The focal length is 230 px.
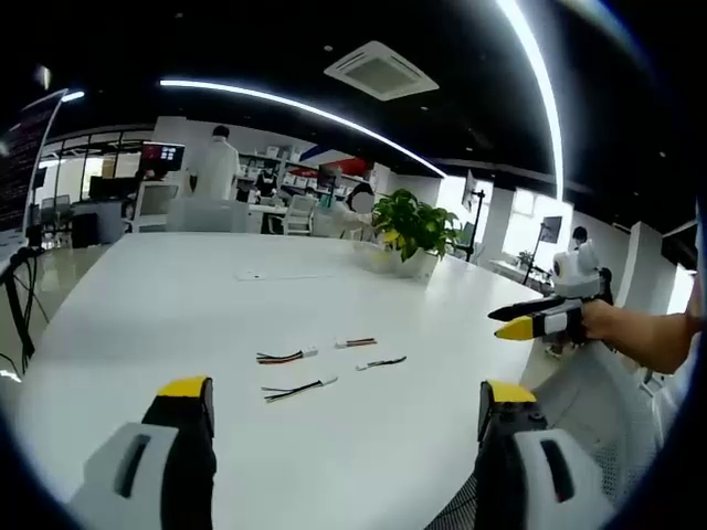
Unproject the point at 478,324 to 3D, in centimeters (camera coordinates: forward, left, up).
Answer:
(56.6, -35.6, -13.7)

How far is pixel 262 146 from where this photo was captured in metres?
4.913

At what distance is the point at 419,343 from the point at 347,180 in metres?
6.211

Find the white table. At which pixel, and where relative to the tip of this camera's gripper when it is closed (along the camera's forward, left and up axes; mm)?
[166,320], offset (170, 303, -26)

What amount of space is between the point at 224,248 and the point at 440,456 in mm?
841

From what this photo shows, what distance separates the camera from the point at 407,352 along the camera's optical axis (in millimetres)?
384

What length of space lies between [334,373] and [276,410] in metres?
0.103

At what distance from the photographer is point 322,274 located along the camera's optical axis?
70.9 cm

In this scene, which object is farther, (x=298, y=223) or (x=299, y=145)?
(x=299, y=145)

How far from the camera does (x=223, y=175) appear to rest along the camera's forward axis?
204.3 cm

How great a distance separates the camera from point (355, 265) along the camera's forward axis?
883 mm

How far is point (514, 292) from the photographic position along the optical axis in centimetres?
109.8

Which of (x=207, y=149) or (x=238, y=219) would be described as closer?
(x=238, y=219)

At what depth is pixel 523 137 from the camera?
2.472 m

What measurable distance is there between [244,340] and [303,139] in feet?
21.113

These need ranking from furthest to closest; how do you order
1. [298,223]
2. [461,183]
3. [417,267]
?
[461,183]
[298,223]
[417,267]

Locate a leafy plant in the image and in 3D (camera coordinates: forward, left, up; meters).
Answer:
(414, 223), at (0.802, -0.232, 0.182)

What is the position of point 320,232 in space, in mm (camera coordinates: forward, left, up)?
(3168, 403, 579)

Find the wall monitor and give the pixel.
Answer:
(161, 156)

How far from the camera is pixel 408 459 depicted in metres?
0.178
